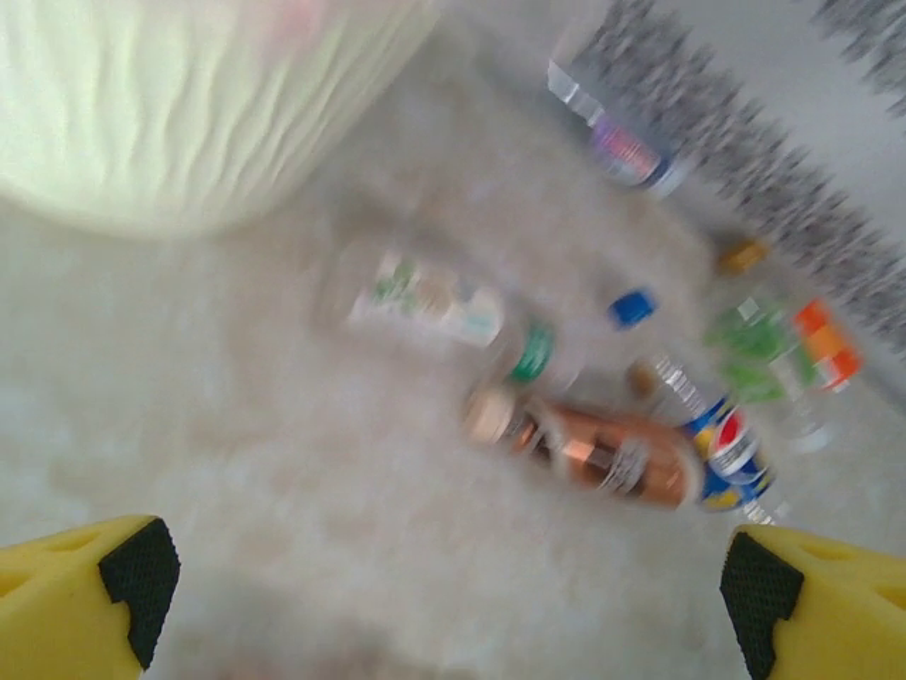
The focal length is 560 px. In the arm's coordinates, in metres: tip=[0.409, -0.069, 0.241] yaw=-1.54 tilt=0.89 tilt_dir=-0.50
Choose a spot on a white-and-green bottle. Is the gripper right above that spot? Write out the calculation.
White-and-green bottle: at (439, 305)
Going straight down, the gripper lands at: (209, 516)
Gap right in the picture ≈ 0.092 m
Gap up in the picture ≈ 0.109 m
Picture right, in the arm's axes = (cos(yaw), sin(yaw)) = (cos(-1.54), sin(-1.54)) = (0.031, -1.000)
Picture up, in the arm's axes = (-sin(yaw), cos(yaw)) = (1.000, 0.031)
Move = gap right × picture right + gap up × picture up = 0.092 × (0.031, -1.000) + 0.109 × (1.000, 0.031) = (0.112, -0.089) m
Goal = tip + move = (0.409, -0.069) + (0.112, -0.089) = (0.521, -0.158) m
Length of the move = √(0.112² + (-0.089)²) = 0.143 m
Lined up (within 0.02 m)? 0.143 ≥ 0.02, so no
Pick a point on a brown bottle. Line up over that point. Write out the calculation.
Brown bottle: at (602, 454)
Going straight down, the gripper lands at: (209, 516)
Gap right in the picture ≈ 0.215 m
Gap up in the picture ≈ 0.037 m
Picture right, in the arm's axes = (cos(yaw), sin(yaw)) = (cos(-1.54), sin(-1.54)) = (0.031, -1.000)
Picture up, in the arm's axes = (-sin(yaw), cos(yaw)) = (1.000, 0.031)
Move = gap right × picture right + gap up × picture up = 0.215 × (0.031, -1.000) + 0.037 × (1.000, 0.031) = (0.044, -0.214) m
Goal = tip + move = (0.409, -0.069) + (0.044, -0.214) = (0.453, -0.283) m
Length of the move = √(0.044² + (-0.214)²) = 0.218 m
Already lined up (within 0.02 m)? 0.218 ≥ 0.02, so no
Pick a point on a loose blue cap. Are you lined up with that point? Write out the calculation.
Loose blue cap: at (633, 305)
Going straight down, the gripper lands at: (209, 516)
Gap right in the picture ≈ 0.263 m
Gap up in the picture ≈ 0.146 m
Picture right, in the arm's axes = (cos(yaw), sin(yaw)) = (cos(-1.54), sin(-1.54)) = (0.031, -1.000)
Picture up, in the arm's axes = (-sin(yaw), cos(yaw)) = (1.000, 0.031)
Move = gap right × picture right + gap up × picture up = 0.263 × (0.031, -1.000) + 0.146 × (1.000, 0.031) = (0.154, -0.258) m
Goal = tip + move = (0.409, -0.069) + (0.154, -0.258) = (0.563, -0.327) m
Length of the move = √(0.154² + (-0.258)²) = 0.300 m
Lined up (within 0.02 m)? 0.300 ≥ 0.02, so no
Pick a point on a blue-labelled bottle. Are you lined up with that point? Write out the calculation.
Blue-labelled bottle: at (731, 446)
Going straight down, the gripper lands at: (209, 516)
Gap right in the picture ≈ 0.334 m
Gap up in the picture ≈ 0.048 m
Picture right, in the arm's axes = (cos(yaw), sin(yaw)) = (cos(-1.54), sin(-1.54)) = (0.031, -1.000)
Picture up, in the arm's axes = (-sin(yaw), cos(yaw)) = (1.000, 0.031)
Move = gap right × picture right + gap up × picture up = 0.334 × (0.031, -1.000) + 0.048 × (1.000, 0.031) = (0.058, -0.333) m
Goal = tip + move = (0.409, -0.069) + (0.058, -0.333) = (0.467, -0.402) m
Length of the move = √(0.058² + (-0.333)²) = 0.338 m
Lined up (within 0.02 m)? 0.338 ≥ 0.02, so no
